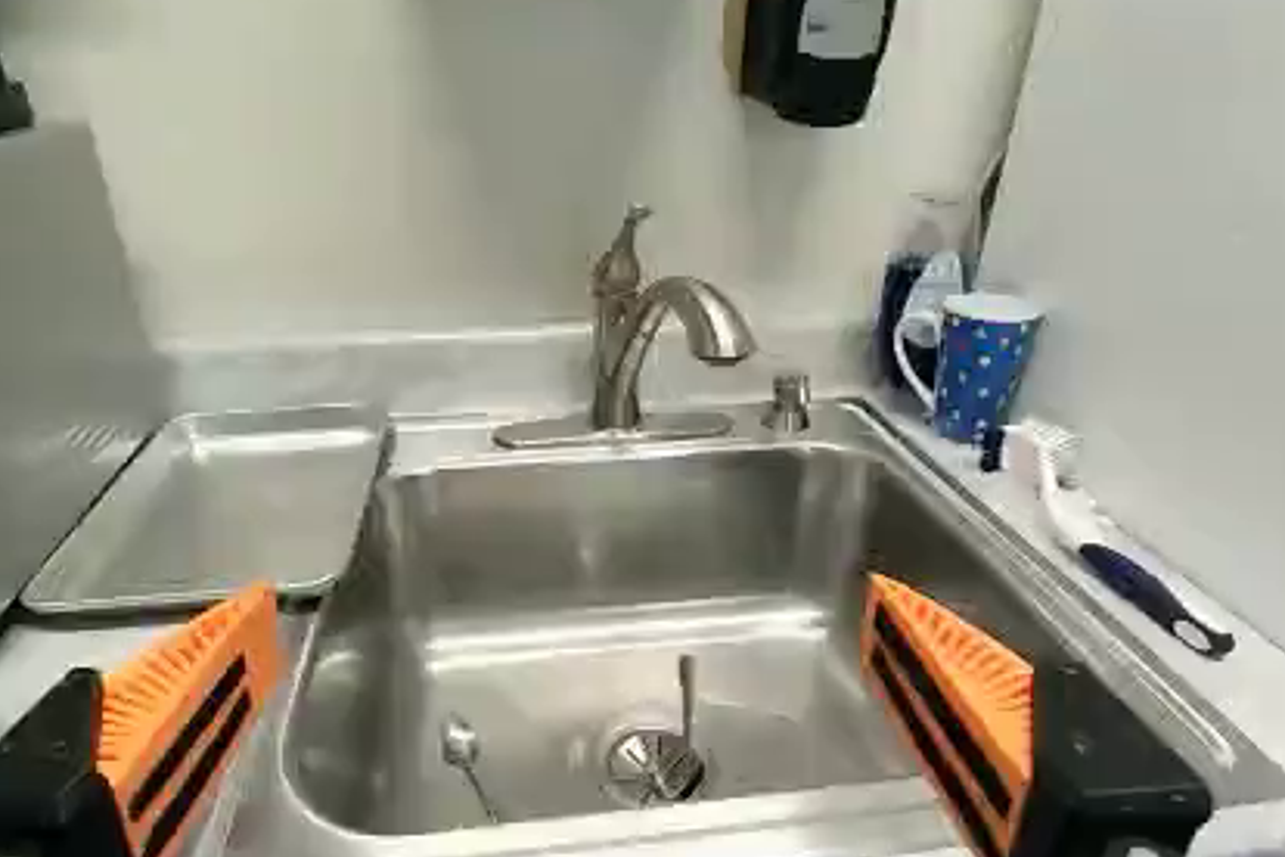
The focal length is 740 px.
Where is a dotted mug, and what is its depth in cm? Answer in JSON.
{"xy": [988, 324], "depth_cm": 71.6}
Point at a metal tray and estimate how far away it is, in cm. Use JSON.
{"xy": [231, 501], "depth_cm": 69.7}
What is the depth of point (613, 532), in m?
0.803
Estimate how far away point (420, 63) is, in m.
0.728
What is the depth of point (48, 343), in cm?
58.7
